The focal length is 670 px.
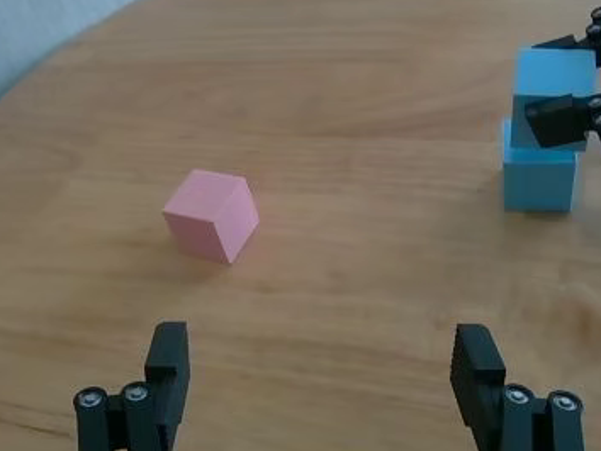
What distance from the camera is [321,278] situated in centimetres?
30.3

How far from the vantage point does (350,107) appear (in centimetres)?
38.8

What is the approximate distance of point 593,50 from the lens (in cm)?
26.9

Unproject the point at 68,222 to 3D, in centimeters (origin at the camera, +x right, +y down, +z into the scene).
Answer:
(-12.8, -0.2, 36.4)

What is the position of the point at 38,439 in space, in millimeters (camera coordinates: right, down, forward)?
(-106, 87, 272)

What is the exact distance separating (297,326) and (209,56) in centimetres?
24.6

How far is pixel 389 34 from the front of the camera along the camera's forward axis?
17.15 inches

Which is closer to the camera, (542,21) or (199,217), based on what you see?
(199,217)

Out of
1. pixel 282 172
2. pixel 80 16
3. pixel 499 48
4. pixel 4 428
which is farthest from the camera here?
pixel 80 16

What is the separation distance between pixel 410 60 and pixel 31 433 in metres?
0.293

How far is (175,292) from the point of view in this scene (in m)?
0.314

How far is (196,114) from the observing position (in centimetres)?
41.5

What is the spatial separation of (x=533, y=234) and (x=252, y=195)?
0.141 metres

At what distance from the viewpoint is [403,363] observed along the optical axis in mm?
266

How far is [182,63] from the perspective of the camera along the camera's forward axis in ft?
1.519

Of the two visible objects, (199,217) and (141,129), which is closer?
(199,217)

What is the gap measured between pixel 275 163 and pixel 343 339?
123 mm

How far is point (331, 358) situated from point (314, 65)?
0.221 meters

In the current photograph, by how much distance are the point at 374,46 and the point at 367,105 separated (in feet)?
0.211

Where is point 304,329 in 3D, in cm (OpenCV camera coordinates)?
(0.2, 4.4, 28.6)

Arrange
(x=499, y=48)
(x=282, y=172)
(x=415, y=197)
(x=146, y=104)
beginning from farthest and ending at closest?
(x=146, y=104) → (x=499, y=48) → (x=282, y=172) → (x=415, y=197)

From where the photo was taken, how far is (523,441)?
132 millimetres

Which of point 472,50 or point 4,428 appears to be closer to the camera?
point 4,428
